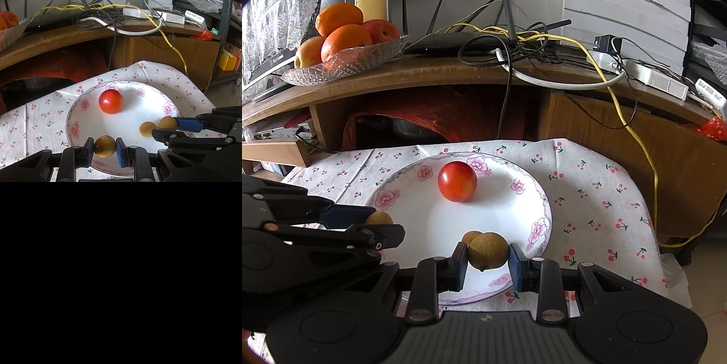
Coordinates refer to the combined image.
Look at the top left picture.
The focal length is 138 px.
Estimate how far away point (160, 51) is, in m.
0.326
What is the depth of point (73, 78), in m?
0.324
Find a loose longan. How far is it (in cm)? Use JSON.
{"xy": [147, 129], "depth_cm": 19.9}
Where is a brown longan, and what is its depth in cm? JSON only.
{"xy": [105, 149], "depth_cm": 13.9}
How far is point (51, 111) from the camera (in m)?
0.267
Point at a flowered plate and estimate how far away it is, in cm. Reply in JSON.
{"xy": [79, 117], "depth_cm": 22.9}
